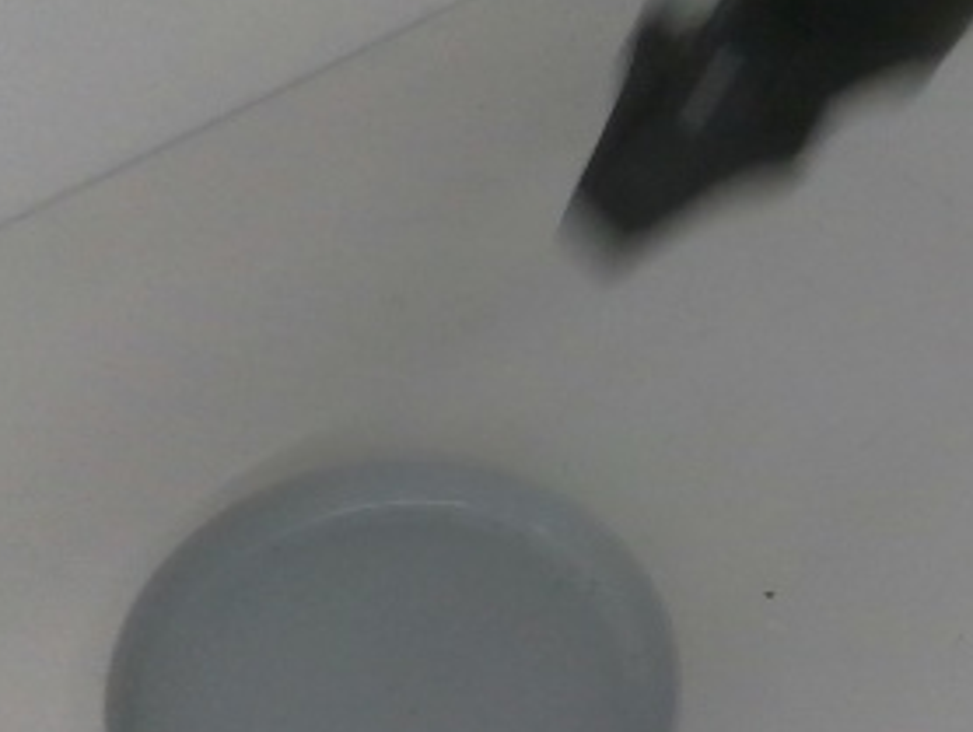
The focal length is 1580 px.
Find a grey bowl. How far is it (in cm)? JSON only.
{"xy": [390, 698], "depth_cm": 54.5}
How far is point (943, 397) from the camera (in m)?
0.65
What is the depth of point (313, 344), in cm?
64.8
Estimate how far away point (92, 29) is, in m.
0.65
